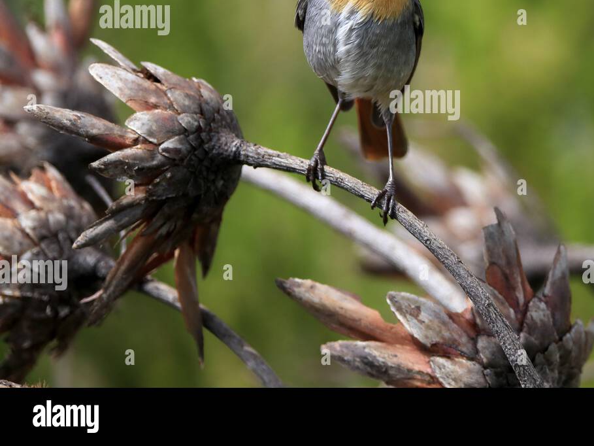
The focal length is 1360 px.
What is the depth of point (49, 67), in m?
0.703
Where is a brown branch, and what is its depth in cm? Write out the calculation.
Location: (416, 233)
Edge pixels: (232, 138), (541, 380)
Size in pixels = √((541 - 232)² + (380 - 138)²) = 392 px
Real size ≈ 14.8 cm
Depth = focal length × real size / size in pixels = 1360 × 14.8 / 392 = 51.3 cm
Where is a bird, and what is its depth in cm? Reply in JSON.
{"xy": [368, 25], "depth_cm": 64.3}
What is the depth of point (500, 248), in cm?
54.3
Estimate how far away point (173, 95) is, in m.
0.547
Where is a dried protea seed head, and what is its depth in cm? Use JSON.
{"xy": [464, 332], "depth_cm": 54.4}
